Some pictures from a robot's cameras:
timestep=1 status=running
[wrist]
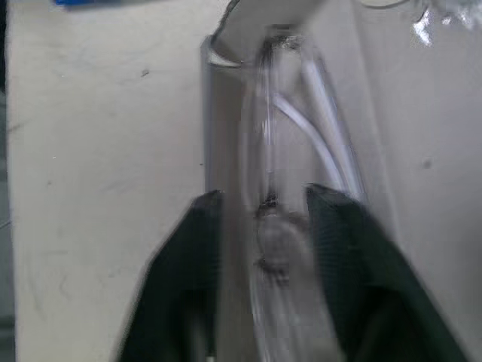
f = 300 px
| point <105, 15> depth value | 5.9 in |
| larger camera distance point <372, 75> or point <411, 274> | point <372, 75> |
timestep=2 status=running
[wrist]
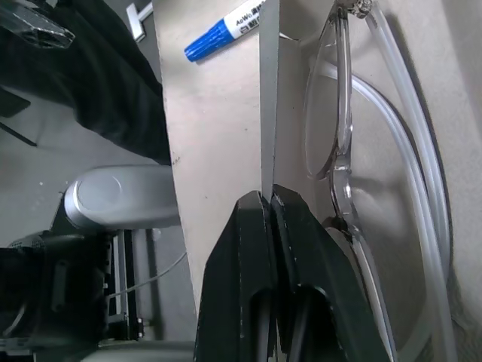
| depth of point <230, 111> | 6.7 in |
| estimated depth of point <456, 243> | 4.0 in |
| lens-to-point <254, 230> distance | 2.8 in |
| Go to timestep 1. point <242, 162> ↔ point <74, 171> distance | 3.1 in |
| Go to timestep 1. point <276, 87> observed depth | 4.7 in |
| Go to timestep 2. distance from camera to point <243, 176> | 6.1 in |
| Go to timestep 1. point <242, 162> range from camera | 4.6 in |
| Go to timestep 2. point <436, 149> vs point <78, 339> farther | point <78, 339> |
